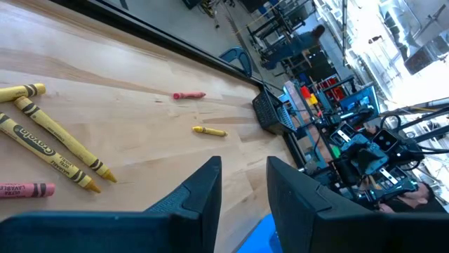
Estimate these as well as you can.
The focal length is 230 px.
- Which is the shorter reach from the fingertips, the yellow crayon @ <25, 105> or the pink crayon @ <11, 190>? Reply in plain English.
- Measured against the yellow crayon @ <25, 105> and the pink crayon @ <11, 190>, the gripper tips sit closer to the pink crayon.
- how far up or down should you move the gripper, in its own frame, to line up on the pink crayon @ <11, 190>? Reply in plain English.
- The up/down offset of the pink crayon @ <11, 190> from the tool axis, in the gripper's frame, is 2.6 cm down.
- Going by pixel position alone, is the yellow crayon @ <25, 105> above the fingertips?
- Yes.
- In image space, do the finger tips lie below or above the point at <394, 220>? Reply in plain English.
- In the image, the finger tips are above the point at <394, 220>.
